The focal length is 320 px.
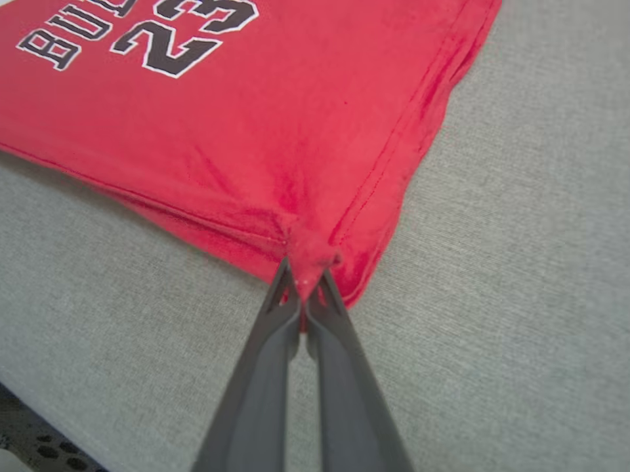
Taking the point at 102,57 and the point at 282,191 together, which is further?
the point at 102,57

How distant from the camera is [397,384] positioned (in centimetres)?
14.7

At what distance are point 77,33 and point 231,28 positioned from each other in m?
0.117

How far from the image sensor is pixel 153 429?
0.149 meters

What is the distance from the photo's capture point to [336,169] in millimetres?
167

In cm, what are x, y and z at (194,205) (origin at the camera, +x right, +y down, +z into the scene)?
(-6.0, -1.5, 15.7)

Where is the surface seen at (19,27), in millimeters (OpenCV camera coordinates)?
(-229, -163, 222)

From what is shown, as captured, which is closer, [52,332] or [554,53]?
[52,332]

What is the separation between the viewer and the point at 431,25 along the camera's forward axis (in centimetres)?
20.8

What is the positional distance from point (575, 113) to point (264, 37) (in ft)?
0.633

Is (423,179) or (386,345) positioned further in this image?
(423,179)

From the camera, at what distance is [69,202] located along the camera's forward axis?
18.2 cm

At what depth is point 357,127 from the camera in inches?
7.00

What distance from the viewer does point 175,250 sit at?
170 mm

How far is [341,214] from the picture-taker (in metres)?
0.157

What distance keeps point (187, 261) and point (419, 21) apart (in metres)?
0.208

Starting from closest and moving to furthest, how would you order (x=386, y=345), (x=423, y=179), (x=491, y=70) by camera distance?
(x=386, y=345), (x=423, y=179), (x=491, y=70)

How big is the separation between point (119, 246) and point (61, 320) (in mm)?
52

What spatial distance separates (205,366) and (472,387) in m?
0.122

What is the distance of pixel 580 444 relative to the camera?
0.136 metres

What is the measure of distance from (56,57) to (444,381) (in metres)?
0.310

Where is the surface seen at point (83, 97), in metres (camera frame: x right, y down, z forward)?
(-0.147, -0.088, 0.190)

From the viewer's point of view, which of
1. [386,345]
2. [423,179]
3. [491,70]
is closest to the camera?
[386,345]
